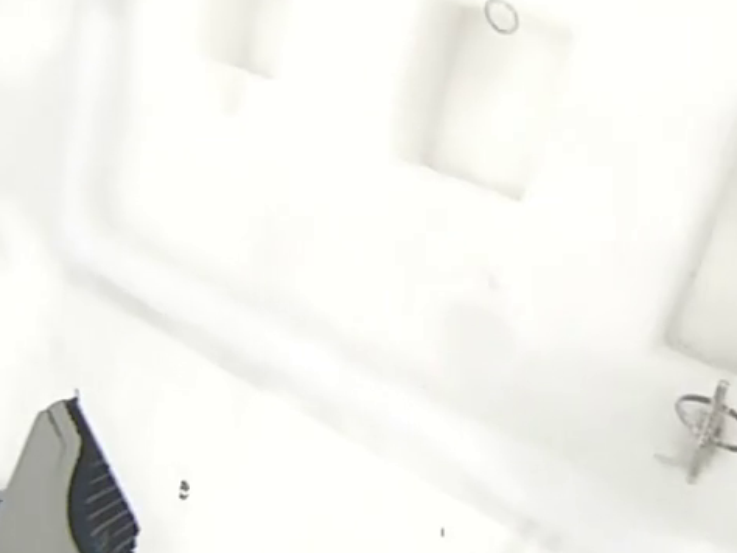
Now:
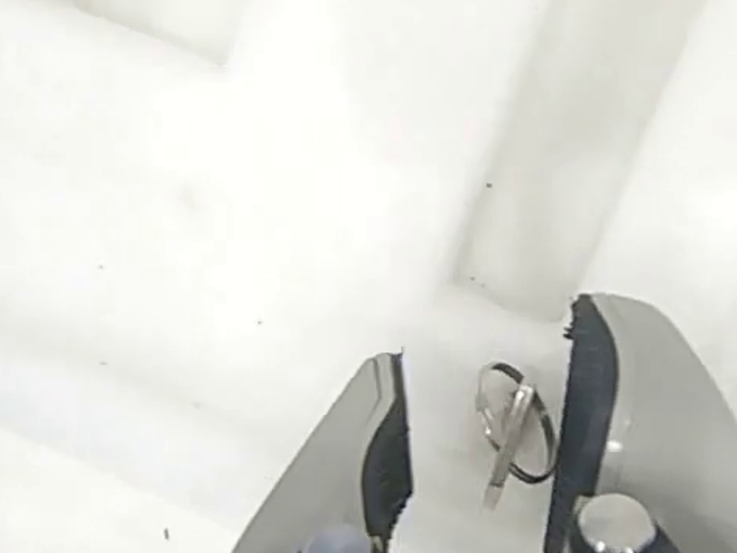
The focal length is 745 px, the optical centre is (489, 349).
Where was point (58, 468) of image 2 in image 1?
[374, 474]
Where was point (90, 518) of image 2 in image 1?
[392, 513]
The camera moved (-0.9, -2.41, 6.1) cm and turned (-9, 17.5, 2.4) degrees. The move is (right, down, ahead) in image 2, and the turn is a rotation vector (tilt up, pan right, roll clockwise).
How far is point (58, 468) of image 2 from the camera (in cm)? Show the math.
Match in image 1: (374, 474)
Lens distortion: small
With the camera's turn undone = (374, 474) rotated by (9, -17.5, -2.4) degrees = (128, 372)
Parallax in y = 372 - 468 = -96 px
Pixels from centre = 372 - 349 = 23 px
Depth = (focal length * move down - pixels from centre * move ahead) / parallax = (745 * (-2.41) - 23 * 6.1) / (-96) = (-1795.45 - 140.3) / (-96) = -1935.75 / (-96) = 20.2 cm
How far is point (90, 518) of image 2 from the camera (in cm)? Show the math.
Match in image 1: (392, 513)
Lens distortion: small
With the camera's turn undone = (392, 513) rotated by (9, -17.5, -2.4) degrees = (153, 411)
Parallax in y = 411 - 518 = -107 px
Pixels from centre = 411 - 349 = 62 px
Depth = (focal length * move down - pixels from centre * move ahead) / parallax = (745 * (-2.41) - 62 * 6.1) / (-107) = (-1795.45 - 378.2) / (-107) = -2173.65 / (-107) = 20.3 cm
